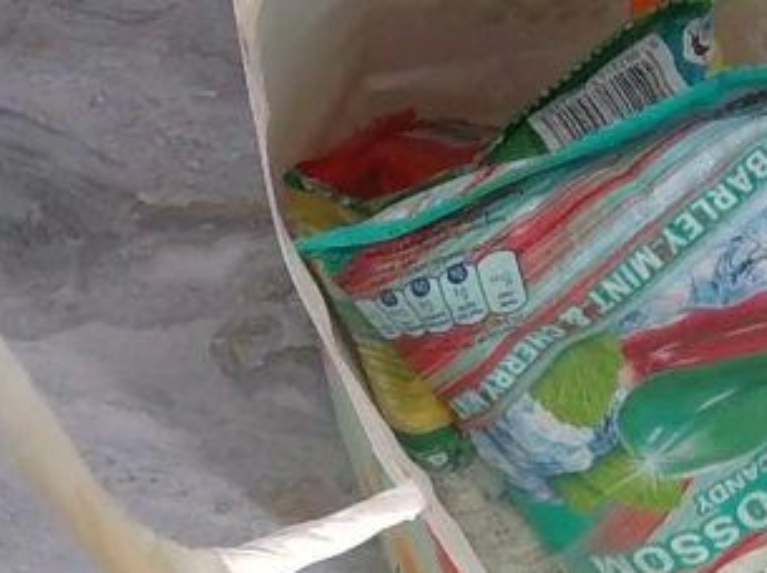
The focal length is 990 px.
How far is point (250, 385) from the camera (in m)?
0.381
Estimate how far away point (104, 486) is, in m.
0.372
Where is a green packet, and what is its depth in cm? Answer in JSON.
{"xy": [662, 54], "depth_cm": 22.6}
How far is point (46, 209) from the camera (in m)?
0.377
